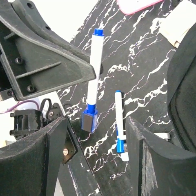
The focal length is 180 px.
- Test item: indicate whether the beige block at (180, 20) is located left or right of the gripper.
[A] right
[B] left
- [A]
- how much further does the gripper need to advance to be level with the beige block at (180, 20)
[A] 5 inches
[B] 2 inches
[C] 1 inch
[D] 11 inches
- [D]
- Gripper pointing at the held marker at (96, 68) with under 0.5 inches of offset from its axis?
[A] No
[B] Yes
- [A]
